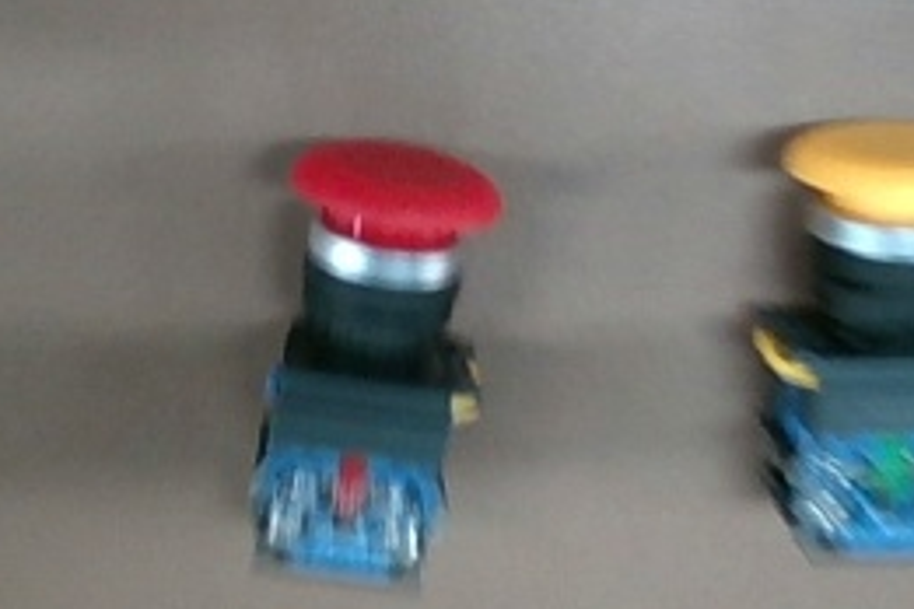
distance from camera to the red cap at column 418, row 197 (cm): 23.3
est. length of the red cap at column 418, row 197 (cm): 3.7
